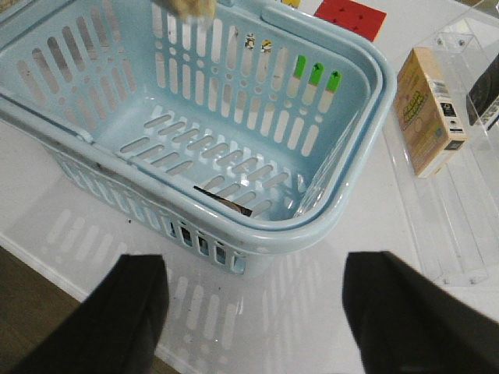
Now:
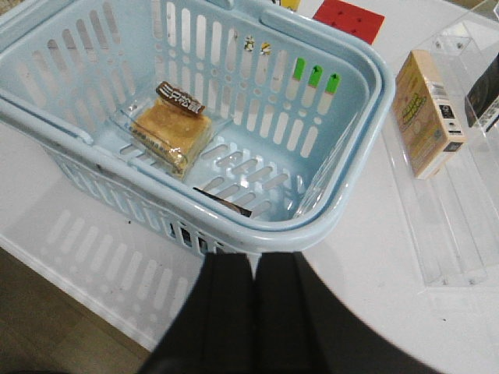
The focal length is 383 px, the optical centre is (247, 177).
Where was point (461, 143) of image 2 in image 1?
[462, 142]
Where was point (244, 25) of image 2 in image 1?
[245, 22]
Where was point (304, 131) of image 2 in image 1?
[305, 129]
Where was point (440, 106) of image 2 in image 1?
[442, 104]
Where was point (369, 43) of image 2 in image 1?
[371, 40]
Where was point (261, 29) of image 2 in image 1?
[262, 26]
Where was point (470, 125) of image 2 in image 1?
[471, 123]
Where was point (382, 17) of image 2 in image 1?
[383, 14]
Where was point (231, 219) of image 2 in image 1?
[231, 218]
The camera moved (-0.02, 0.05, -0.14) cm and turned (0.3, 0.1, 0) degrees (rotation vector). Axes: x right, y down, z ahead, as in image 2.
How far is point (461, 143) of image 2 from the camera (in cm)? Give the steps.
Match in image 1: (462, 142)
Lens distortion: small
Corrected for the turn = (462, 142) rotated by (-0.3, -0.1, 0) degrees = (461, 144)
Shift in y = 144 - 143 = 1 px, too small to triangulate
Depth ~ 44.2 cm
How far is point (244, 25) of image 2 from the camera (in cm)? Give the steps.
Match in image 1: (245, 22)
Lens distortion: small
Corrected for the turn = (245, 22) rotated by (-0.3, -0.1, 0) degrees = (244, 24)
Shift in y = 24 - 25 = -1 px, too small to triangulate
Depth ~ 38.3 cm
